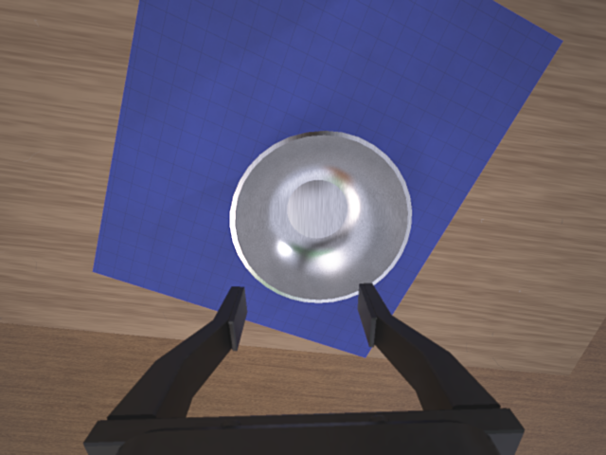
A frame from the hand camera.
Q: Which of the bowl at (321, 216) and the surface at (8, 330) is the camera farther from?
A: the surface at (8, 330)
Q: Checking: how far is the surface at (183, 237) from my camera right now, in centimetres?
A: 26.9 cm
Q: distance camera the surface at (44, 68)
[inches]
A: 8.6 in
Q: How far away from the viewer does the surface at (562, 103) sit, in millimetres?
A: 235 mm
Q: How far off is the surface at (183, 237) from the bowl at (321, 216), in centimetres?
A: 13.7 cm
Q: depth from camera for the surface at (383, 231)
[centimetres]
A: 24.2 cm
